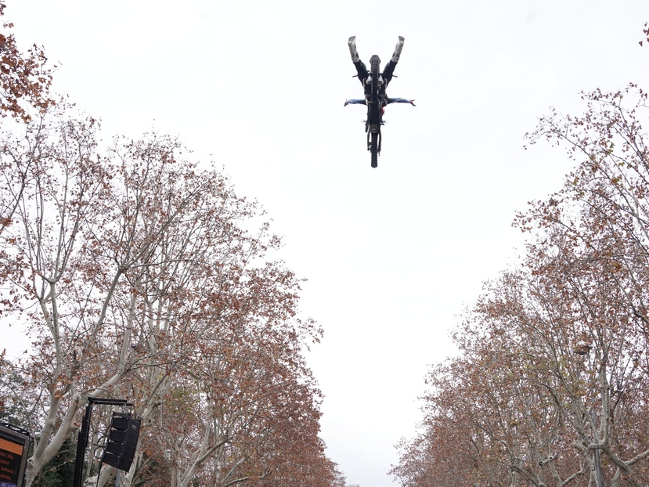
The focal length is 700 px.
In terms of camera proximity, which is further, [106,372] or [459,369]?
[459,369]

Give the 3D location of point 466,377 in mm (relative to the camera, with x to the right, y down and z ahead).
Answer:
(6281, 5952, 30534)

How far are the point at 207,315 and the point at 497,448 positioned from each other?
15.9 meters

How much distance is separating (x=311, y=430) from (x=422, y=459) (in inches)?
1147

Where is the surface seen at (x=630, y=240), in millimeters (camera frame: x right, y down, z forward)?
(7347, -70, 16382)

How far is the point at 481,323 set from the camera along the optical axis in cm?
2779

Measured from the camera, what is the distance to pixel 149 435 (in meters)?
25.2

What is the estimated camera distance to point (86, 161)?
17.4 meters

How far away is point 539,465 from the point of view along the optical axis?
25180 mm

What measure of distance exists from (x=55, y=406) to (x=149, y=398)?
572cm

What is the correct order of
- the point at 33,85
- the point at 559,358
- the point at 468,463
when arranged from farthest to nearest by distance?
the point at 468,463
the point at 559,358
the point at 33,85

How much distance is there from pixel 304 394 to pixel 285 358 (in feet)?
9.59

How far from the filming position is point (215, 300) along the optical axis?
1921cm

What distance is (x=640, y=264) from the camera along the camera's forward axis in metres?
17.1

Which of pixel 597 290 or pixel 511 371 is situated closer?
pixel 597 290

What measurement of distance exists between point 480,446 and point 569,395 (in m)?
14.8

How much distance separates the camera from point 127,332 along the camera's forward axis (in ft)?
59.4

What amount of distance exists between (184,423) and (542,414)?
15.3m

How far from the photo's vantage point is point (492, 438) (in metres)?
29.1

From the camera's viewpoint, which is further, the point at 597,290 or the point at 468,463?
the point at 468,463

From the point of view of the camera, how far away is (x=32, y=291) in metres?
15.7

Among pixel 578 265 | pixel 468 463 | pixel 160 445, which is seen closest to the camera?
pixel 578 265

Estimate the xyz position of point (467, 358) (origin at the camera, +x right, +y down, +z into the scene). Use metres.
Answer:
(6.62, 5.30, 31.85)
